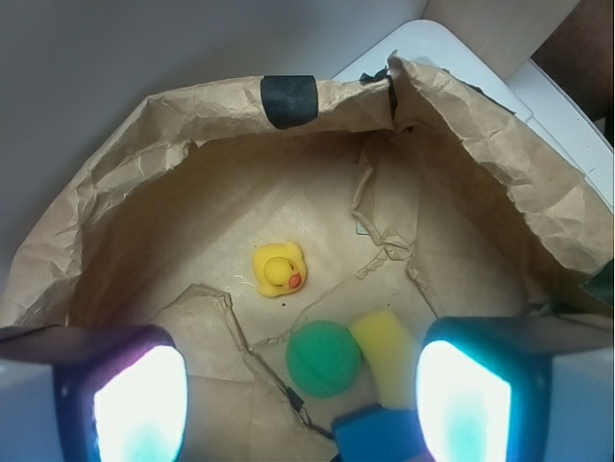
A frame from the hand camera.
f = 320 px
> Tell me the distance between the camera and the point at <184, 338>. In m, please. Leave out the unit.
0.200
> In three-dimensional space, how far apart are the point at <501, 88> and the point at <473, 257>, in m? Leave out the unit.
0.119
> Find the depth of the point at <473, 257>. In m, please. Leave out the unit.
0.196
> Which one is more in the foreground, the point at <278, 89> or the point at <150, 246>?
point at <278, 89>
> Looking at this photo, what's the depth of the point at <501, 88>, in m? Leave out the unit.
0.206
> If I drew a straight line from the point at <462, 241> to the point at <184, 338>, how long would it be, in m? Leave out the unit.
0.187
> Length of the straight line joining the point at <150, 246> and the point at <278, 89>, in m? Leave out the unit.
0.132
